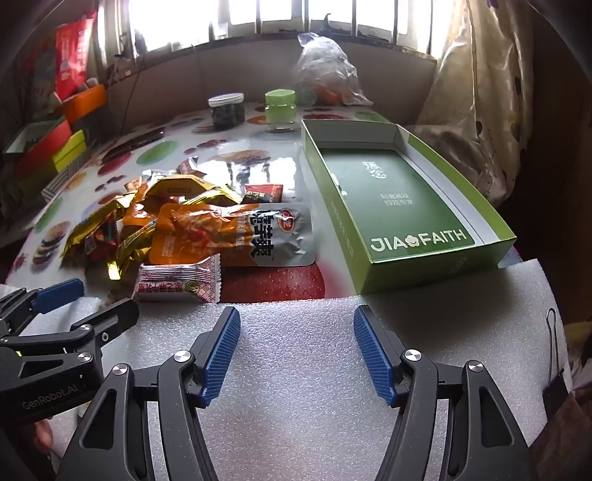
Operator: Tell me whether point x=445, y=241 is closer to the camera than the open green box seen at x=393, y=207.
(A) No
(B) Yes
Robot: B
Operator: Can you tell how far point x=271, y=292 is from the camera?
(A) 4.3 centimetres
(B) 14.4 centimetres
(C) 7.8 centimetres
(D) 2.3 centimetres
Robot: B
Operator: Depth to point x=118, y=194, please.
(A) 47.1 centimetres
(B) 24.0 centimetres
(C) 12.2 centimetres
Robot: B
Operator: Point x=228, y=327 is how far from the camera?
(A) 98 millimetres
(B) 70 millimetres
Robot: A
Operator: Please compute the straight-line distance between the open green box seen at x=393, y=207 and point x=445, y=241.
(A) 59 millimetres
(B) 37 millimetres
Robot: A
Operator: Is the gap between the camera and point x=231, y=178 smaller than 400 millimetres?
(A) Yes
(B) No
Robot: A
